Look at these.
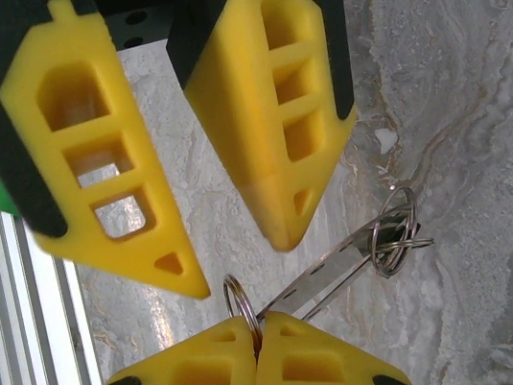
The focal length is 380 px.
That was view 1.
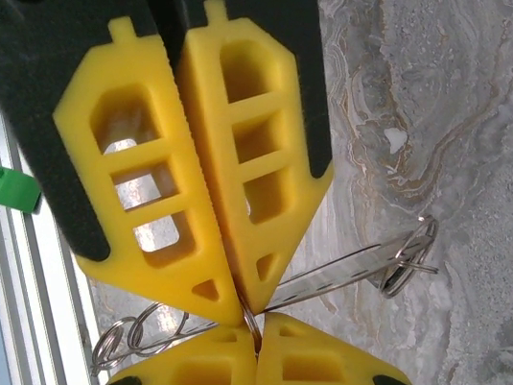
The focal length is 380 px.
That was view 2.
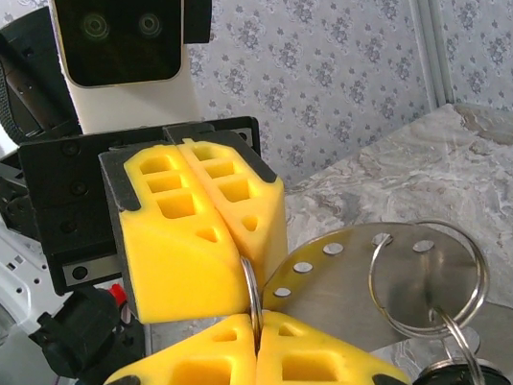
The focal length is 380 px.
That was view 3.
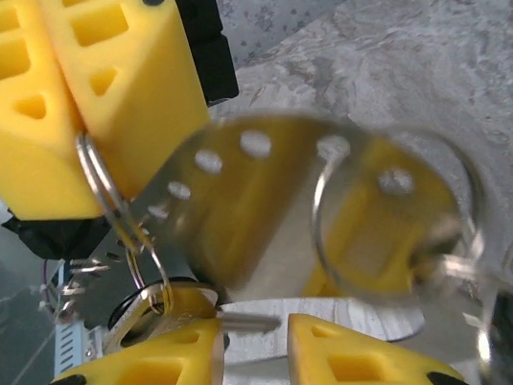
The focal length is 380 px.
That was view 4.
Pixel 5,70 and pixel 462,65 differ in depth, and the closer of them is pixel 5,70.
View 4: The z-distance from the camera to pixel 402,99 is forty-eight centimetres.
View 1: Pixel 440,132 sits thirty-two centimetres from the camera.
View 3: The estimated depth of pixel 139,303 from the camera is ten centimetres.
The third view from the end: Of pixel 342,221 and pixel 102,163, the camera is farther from pixel 342,221.
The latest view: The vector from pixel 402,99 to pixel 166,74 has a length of forty-six centimetres.
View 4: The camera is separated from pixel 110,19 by seven centimetres.
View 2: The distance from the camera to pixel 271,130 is eight centimetres.
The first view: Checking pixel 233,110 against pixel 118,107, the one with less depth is pixel 118,107.
